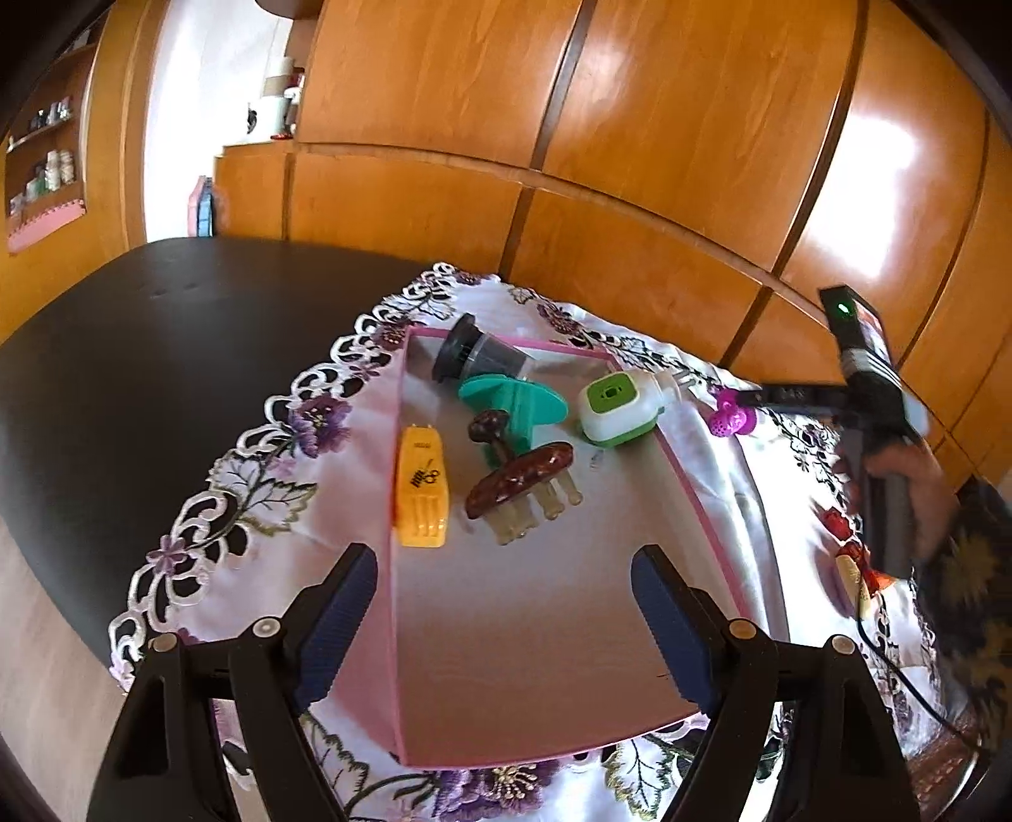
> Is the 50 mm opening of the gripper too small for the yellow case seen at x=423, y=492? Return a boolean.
False
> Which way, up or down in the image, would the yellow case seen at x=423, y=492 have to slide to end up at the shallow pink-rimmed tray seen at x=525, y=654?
Down.
